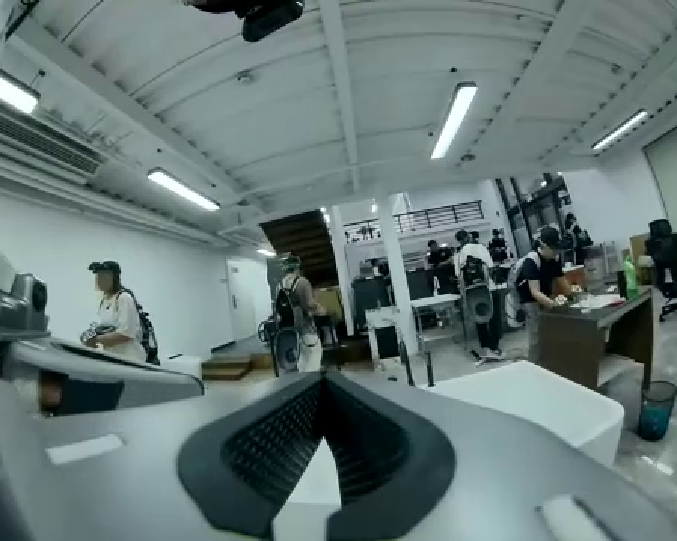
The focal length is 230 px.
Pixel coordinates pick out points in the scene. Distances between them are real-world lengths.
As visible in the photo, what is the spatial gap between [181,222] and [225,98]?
2.82 metres

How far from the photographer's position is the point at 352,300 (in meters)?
3.98

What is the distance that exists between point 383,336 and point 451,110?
8.784ft

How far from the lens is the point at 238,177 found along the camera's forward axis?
110.95 inches

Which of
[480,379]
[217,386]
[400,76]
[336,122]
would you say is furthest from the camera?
[217,386]

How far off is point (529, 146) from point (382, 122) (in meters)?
2.77

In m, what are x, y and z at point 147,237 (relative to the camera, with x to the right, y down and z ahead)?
(-2.997, -0.503, 2.899)

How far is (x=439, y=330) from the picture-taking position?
3490mm

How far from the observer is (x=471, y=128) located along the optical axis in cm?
243.8

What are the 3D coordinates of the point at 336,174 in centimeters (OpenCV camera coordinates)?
(-1.6, -144.3, 323.9)

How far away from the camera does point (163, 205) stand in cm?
291.3

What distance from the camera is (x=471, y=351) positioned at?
2803 mm

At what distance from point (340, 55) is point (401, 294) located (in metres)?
3.03

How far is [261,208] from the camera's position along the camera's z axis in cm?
367.5

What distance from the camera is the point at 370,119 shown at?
2185mm

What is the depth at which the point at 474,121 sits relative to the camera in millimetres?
2279

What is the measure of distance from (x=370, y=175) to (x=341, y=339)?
2740 mm

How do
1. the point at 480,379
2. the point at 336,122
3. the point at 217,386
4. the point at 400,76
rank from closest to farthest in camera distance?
the point at 480,379
the point at 400,76
the point at 336,122
the point at 217,386

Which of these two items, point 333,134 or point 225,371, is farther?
point 225,371

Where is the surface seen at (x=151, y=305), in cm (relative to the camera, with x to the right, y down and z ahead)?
(-282.1, 54.8, 284.0)

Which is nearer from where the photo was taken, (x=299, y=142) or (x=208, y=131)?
(x=208, y=131)

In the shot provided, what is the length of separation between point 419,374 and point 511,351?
1.24m

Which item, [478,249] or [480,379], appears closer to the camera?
[480,379]
